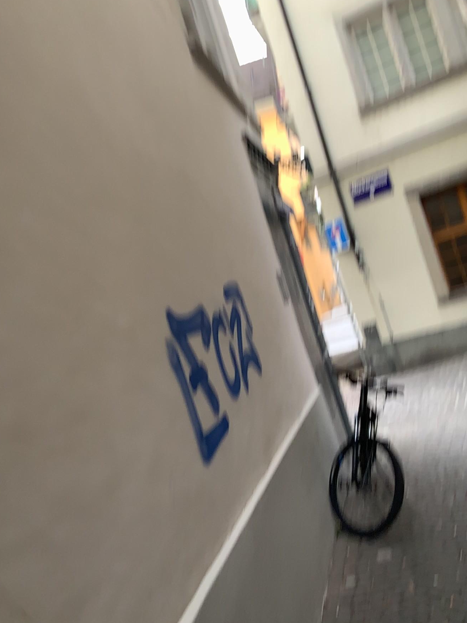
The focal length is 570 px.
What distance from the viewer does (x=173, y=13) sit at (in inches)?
164

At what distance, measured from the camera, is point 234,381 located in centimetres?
285

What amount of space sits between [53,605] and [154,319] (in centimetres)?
110

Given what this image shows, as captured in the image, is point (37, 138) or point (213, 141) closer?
point (37, 138)

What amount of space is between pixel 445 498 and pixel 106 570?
3.27 meters

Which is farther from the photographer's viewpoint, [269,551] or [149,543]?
[269,551]

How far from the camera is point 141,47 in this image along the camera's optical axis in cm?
298

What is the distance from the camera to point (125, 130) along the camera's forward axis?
2352mm

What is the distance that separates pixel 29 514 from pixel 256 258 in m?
3.26

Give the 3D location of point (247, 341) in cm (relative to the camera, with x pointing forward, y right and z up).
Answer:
(340, 9, -18)

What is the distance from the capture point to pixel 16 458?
3.78 ft

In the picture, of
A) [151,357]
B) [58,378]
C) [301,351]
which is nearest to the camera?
[58,378]

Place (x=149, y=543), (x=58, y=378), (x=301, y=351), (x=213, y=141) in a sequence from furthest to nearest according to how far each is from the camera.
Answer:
(x=301, y=351)
(x=213, y=141)
(x=149, y=543)
(x=58, y=378)

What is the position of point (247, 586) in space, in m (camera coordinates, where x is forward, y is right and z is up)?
(2.05, 0.05, -0.99)

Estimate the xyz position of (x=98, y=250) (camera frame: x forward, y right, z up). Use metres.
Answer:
(1.80, -0.42, 0.19)

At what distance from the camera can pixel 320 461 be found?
13.6ft

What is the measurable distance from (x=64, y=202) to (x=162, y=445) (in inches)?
31.5

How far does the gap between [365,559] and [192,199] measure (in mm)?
2296

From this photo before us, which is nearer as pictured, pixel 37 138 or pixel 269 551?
pixel 37 138

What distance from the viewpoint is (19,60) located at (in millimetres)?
1658

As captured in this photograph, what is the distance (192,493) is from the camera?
1919 millimetres

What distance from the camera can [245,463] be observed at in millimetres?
2597

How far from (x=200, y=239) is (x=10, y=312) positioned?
181 centimetres
